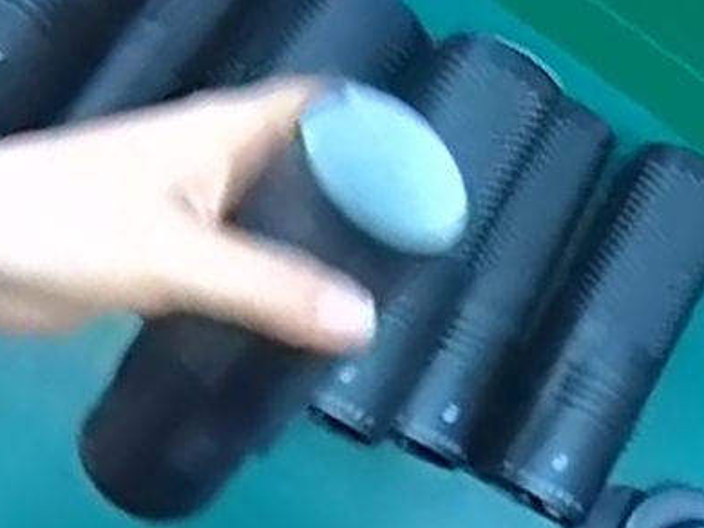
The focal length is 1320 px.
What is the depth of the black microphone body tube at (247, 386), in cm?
40.3
